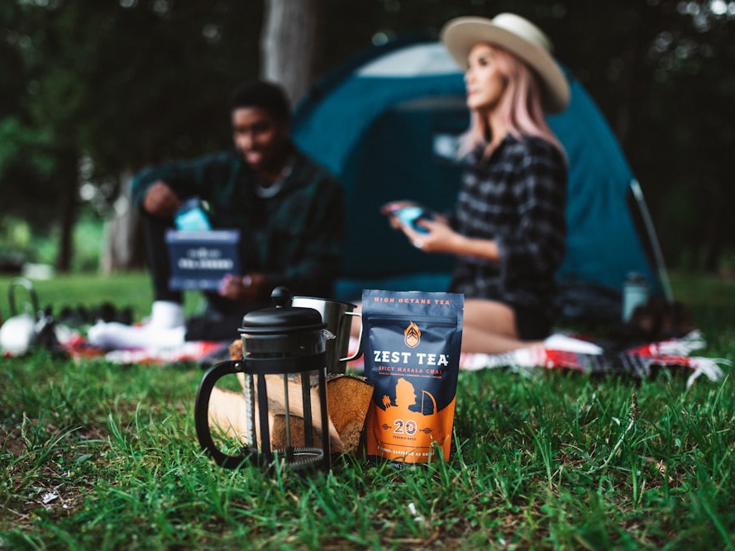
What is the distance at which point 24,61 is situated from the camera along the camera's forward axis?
384 inches

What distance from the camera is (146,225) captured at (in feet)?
8.64

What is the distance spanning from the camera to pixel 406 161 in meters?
4.54

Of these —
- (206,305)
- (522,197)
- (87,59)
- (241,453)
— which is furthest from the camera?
(87,59)

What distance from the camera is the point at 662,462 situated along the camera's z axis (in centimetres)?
120

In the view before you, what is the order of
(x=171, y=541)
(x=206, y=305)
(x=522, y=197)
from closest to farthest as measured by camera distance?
(x=171, y=541)
(x=522, y=197)
(x=206, y=305)

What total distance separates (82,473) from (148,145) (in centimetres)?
768

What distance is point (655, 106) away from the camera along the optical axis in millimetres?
11463

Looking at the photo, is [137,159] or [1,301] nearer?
[1,301]

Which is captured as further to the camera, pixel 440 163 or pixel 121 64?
pixel 121 64

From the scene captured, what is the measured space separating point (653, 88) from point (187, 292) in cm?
933

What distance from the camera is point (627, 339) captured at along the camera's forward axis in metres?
2.70

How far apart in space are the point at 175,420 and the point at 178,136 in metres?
7.99

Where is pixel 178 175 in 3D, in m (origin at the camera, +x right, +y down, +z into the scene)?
(-0.85, -0.45, 2.71)

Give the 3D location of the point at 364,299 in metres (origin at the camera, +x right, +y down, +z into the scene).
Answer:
(-0.01, 0.05, 1.17)

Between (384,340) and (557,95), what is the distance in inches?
73.6

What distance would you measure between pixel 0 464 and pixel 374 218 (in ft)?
11.6

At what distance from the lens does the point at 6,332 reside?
2237 mm

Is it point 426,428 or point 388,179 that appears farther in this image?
point 388,179

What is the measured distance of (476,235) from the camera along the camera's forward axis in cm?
253

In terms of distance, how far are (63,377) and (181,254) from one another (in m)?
0.70

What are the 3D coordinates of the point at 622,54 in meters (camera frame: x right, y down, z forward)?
(3.80, -3.29, 9.05)

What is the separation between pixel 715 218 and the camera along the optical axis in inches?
531
